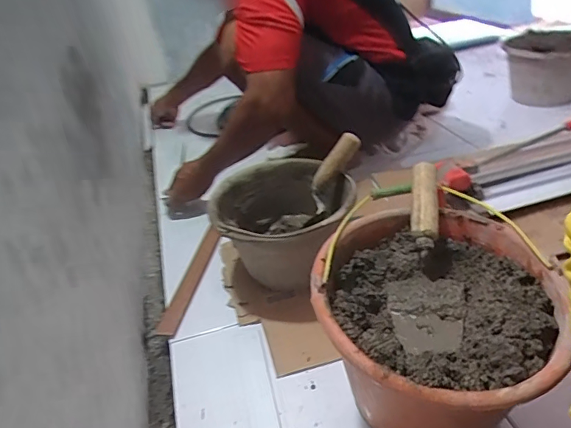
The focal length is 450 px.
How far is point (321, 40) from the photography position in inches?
35.62

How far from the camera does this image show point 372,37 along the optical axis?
0.94 m

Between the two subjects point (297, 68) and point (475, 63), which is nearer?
point (297, 68)

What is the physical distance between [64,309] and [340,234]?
33.1cm

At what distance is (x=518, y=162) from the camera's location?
938 millimetres

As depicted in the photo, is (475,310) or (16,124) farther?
(475,310)

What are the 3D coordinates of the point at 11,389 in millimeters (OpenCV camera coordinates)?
(-176, 113, 291)

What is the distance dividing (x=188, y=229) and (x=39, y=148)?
635 mm

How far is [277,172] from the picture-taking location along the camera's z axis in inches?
34.41

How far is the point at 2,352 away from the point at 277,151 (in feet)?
3.35

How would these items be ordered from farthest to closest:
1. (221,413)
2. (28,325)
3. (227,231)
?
(227,231) → (221,413) → (28,325)

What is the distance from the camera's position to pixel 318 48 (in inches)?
35.34

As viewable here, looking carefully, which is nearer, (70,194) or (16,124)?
(16,124)

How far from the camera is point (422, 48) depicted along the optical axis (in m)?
1.05

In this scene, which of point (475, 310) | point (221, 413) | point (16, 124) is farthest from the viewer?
point (221, 413)

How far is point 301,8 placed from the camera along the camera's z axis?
0.83 metres

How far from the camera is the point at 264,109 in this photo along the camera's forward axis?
0.90 metres

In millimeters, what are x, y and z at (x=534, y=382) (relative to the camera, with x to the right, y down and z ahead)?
(217, 147, 394)

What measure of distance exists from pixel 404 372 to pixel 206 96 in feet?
4.50

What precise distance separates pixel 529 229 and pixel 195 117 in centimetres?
120.0

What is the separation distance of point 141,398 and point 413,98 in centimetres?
83.0

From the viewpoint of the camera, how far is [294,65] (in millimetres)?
875

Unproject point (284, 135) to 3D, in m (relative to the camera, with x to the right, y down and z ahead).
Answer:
(-0.002, -0.210, 1.209)
